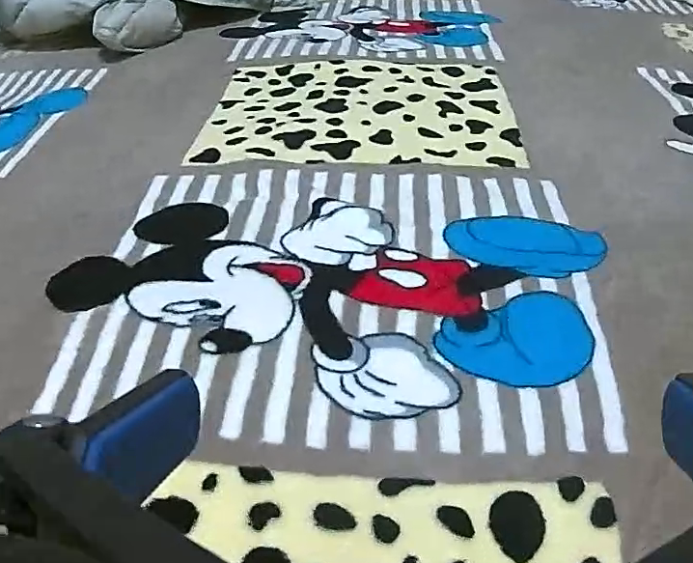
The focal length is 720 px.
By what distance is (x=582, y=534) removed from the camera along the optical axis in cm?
31.6

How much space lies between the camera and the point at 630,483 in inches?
13.20

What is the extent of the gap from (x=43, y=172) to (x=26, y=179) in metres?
0.02

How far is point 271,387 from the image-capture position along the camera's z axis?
404 mm

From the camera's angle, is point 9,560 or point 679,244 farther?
point 679,244

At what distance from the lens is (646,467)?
1.118ft

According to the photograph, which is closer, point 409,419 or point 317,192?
point 409,419

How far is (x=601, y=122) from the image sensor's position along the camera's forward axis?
2.189ft

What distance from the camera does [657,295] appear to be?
0.45 meters

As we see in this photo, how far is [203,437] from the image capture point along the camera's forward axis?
376 mm

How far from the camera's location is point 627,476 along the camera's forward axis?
1.109 ft

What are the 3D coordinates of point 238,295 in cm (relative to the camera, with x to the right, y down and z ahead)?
(-7.1, 1.0, 47.1)

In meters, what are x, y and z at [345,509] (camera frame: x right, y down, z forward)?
(-0.003, 0.111, 0.338)

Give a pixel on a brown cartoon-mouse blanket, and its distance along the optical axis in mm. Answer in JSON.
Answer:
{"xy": [623, 210], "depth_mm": 538}

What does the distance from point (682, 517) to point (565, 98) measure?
1.689 ft

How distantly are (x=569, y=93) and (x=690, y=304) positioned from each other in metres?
0.37

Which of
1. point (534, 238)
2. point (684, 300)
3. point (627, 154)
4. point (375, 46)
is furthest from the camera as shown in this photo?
point (375, 46)

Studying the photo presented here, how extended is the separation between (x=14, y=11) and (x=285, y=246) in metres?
0.68
